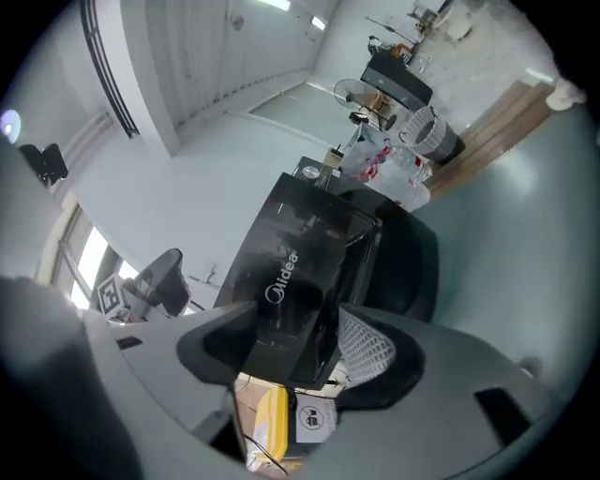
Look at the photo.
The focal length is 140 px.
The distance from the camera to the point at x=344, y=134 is 8 ft.
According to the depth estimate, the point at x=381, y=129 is 8 ft from the camera.
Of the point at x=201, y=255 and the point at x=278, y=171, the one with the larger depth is the point at x=278, y=171.
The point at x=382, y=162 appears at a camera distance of 3 ft.
